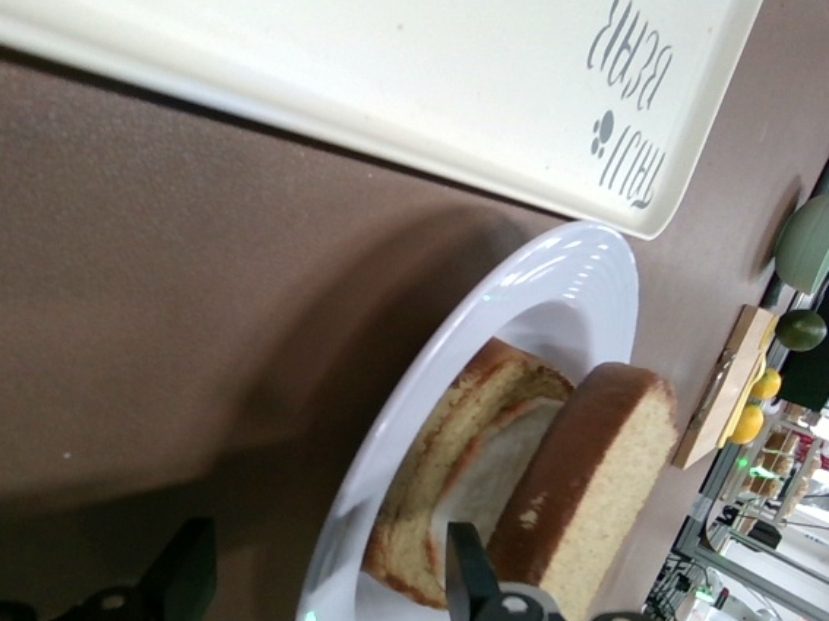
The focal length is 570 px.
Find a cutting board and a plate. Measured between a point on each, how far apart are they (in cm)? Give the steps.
Cutting board: pixel (743, 360), depth ≈ 80.6 cm
Plate: pixel (560, 300), depth ≈ 21.2 cm
Offset across the image ≈ 47.0 cm
Depth offset = 80.6 - 21.2 = 59.4 cm
Straight-line distance = √(offset across the image² + depth offset²) = √(47.0² + 59.4²) = 75.7 cm
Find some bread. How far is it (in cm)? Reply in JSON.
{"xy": [502, 377], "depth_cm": 20.3}
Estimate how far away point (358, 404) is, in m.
0.191
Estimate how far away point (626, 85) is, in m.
0.243
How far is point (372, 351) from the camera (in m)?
0.185
